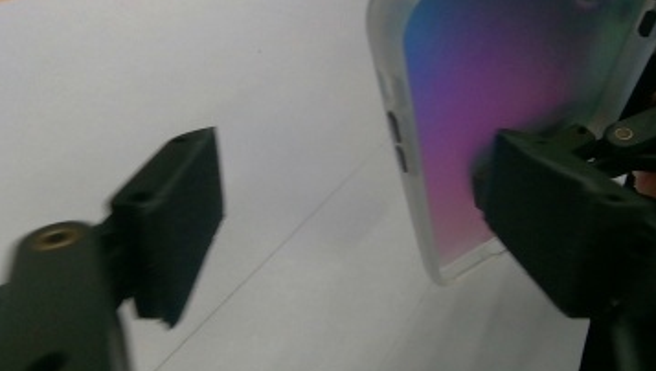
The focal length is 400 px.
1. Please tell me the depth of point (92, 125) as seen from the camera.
Approx. 27.3 centimeters.
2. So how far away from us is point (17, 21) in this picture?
Approx. 31.1 centimeters.
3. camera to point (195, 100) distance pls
Approx. 31.1 centimeters.
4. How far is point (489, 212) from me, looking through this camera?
Approx. 11.0 centimeters.
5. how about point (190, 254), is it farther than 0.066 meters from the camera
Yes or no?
Yes.
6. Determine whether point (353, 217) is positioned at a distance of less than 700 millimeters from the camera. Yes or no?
Yes.
